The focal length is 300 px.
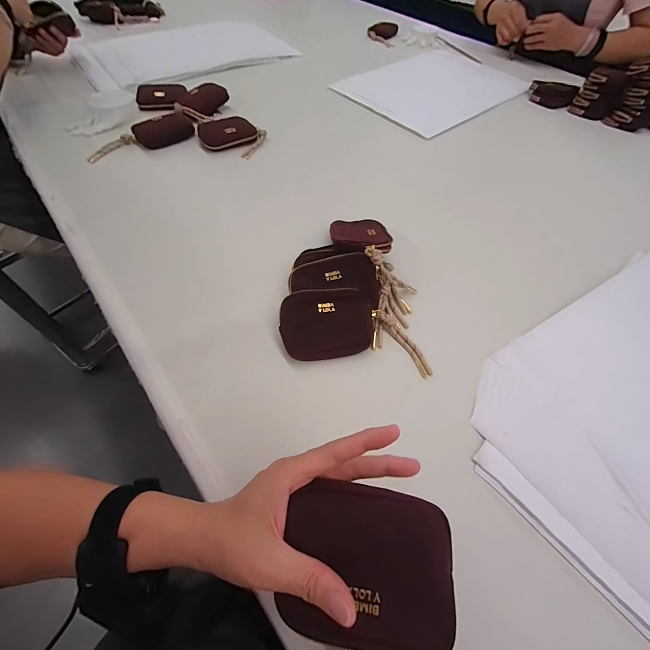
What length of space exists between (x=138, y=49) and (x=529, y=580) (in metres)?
1.367

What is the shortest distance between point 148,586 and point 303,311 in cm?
28.5

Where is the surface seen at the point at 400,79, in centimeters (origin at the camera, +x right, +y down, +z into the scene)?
(24.8, -80.9, 99.0)

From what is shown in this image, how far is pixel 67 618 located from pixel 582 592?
55.1cm

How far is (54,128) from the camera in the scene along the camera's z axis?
26.01 inches

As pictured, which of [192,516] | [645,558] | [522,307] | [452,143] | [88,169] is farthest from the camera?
[452,143]

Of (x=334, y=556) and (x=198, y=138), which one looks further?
(x=198, y=138)

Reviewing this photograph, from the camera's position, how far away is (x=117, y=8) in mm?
1043

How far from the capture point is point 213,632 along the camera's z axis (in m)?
0.296

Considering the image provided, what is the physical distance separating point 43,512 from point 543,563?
1.416 ft

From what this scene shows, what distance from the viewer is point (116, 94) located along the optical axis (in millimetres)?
679

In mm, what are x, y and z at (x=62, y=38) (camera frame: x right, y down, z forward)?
(-695, -760, 796)

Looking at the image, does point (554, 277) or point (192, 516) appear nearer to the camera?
point (192, 516)

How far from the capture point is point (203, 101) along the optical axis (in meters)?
0.706

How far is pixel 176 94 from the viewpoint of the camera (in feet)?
2.357

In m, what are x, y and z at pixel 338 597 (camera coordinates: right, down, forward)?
(0.008, 0.154, 0.169)

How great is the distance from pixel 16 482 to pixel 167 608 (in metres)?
0.150

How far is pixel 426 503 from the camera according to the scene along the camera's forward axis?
0.207 m

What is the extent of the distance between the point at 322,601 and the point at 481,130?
949 mm

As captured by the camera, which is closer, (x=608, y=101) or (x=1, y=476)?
(x=1, y=476)

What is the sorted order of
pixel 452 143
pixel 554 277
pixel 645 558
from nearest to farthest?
pixel 645 558, pixel 554 277, pixel 452 143

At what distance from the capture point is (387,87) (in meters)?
0.976

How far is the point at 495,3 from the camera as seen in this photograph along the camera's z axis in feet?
3.433
